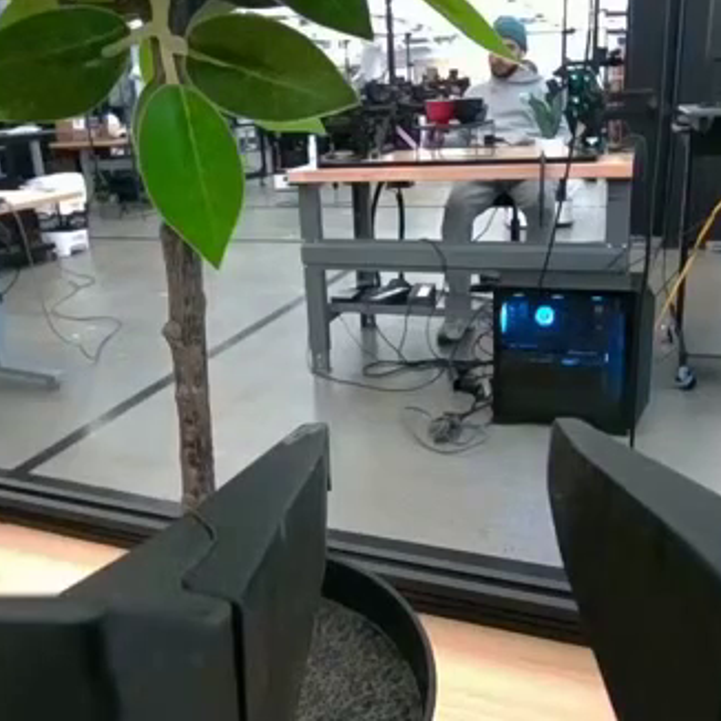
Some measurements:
Q1. Relative to the gripper, where exactly is the plant pot at (368, 680): left/right, above/below, ahead/behind?
A1. The fingertips need to go 1.0 cm to the left, 12.5 cm down and 7.3 cm forward.

